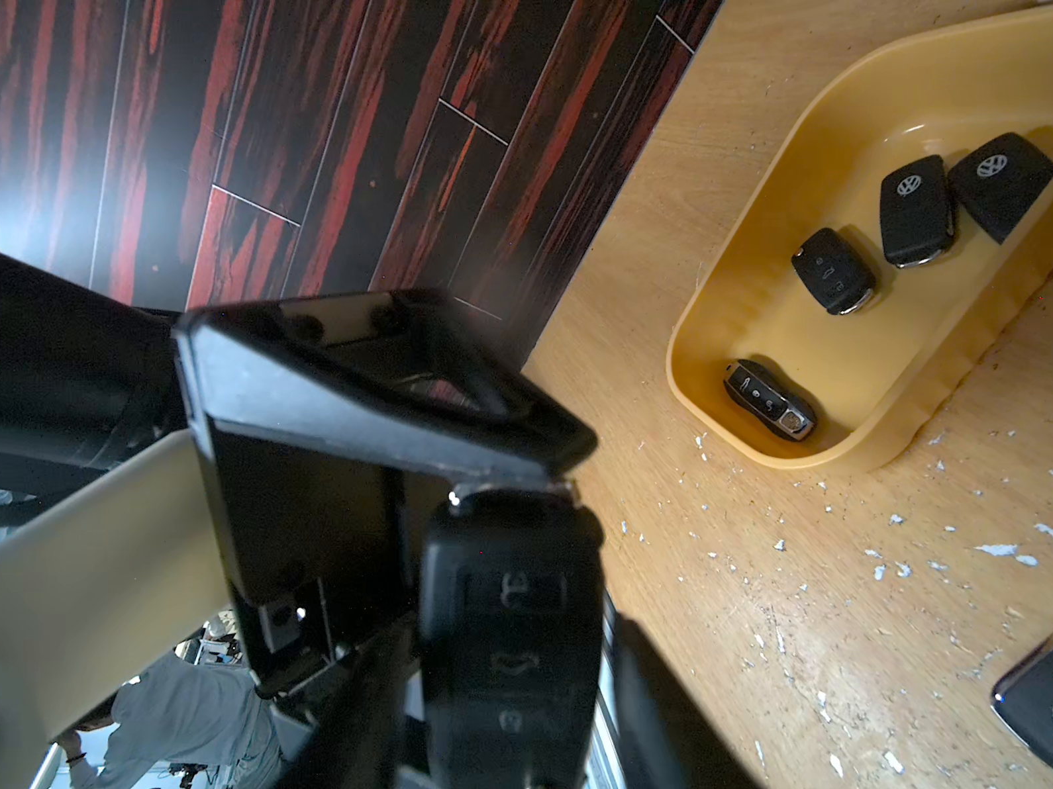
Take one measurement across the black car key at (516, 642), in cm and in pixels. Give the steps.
Physical size ≈ 3.6 cm
Opposite edges: (417, 641), (601, 644)
Size in the image = √((601 − 417)² + (644 − 641)²) = 184 px
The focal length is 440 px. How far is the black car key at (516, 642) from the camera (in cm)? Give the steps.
Depth = focal length × physical size ÷ size in the image = 440 × 3.6 ÷ 184 = 8.6 cm
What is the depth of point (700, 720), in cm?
6.5
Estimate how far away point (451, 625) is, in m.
0.085
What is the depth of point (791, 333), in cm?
34.1
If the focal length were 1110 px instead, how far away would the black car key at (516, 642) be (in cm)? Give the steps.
Depth = focal length × physical size ÷ size in the image = 1110 × 3.6 ÷ 184 = 21.7 cm
